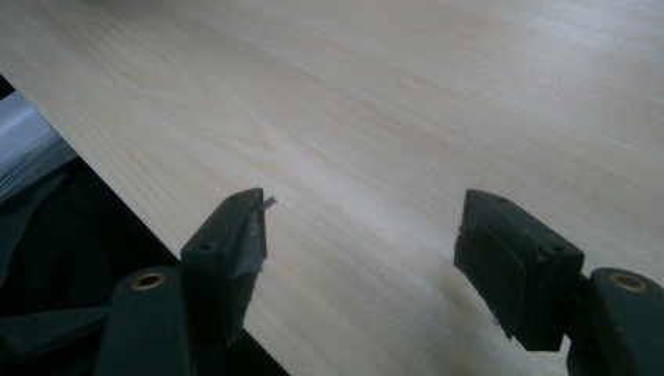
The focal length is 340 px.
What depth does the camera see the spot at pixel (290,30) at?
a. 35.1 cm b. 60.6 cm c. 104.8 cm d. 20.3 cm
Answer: d
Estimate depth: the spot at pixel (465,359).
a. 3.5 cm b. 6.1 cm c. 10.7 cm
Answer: c
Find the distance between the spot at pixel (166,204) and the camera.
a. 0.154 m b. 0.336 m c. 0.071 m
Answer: a
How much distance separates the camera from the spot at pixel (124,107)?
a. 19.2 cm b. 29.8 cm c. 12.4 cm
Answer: a
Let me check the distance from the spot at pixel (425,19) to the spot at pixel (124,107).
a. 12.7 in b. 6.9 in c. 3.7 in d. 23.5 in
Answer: b
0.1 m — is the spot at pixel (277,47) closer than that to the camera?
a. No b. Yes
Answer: a
